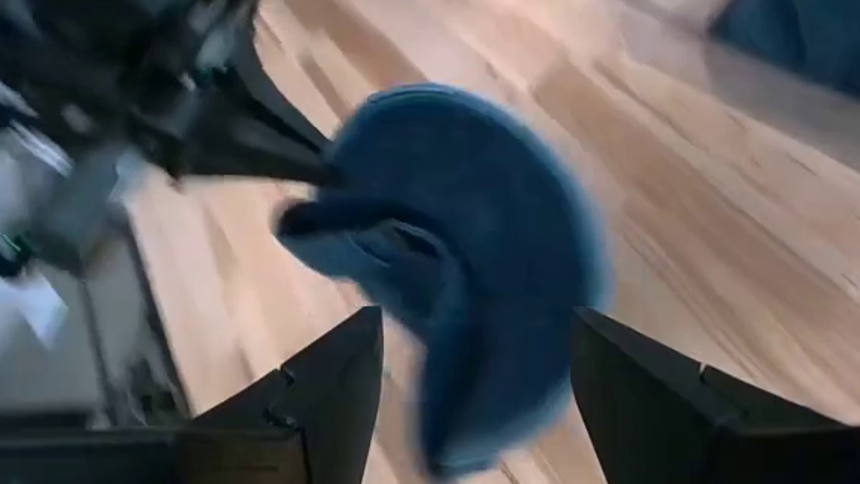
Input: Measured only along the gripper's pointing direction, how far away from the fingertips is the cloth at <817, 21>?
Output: 20.6 cm or so.
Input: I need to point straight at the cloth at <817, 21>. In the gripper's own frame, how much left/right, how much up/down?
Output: You'd move 20.8 cm right and 7.8 cm up.
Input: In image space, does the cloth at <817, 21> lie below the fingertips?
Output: No.
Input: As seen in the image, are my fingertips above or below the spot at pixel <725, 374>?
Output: In the image, the fingertips are above the spot at pixel <725, 374>.
